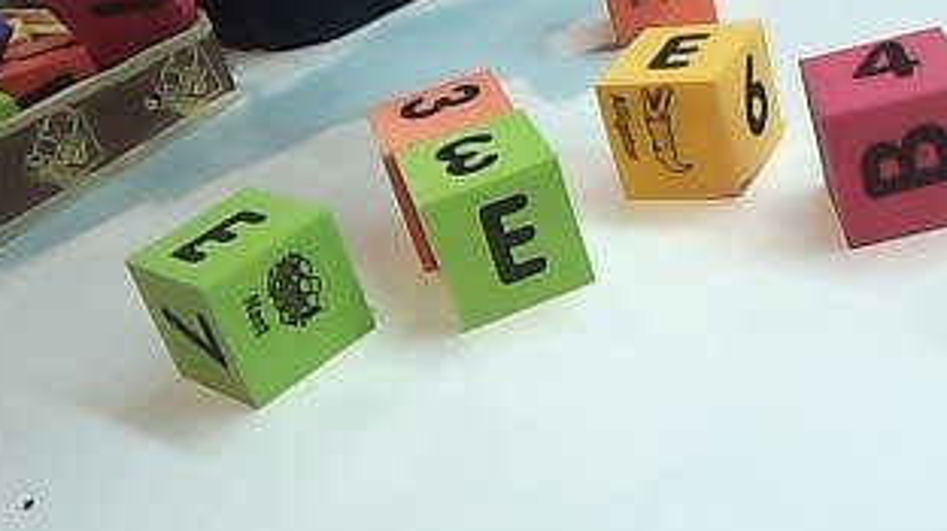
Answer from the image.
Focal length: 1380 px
Operator: the green block at (250,292) how wide
a: 68 mm b: 37 mm
Robot: a: 68 mm
Operator: Along the viewing direction, how far away is the green block at (250,292)?
a: 990 mm b: 448 mm c: 1471 mm d: 666 mm
Robot: b: 448 mm
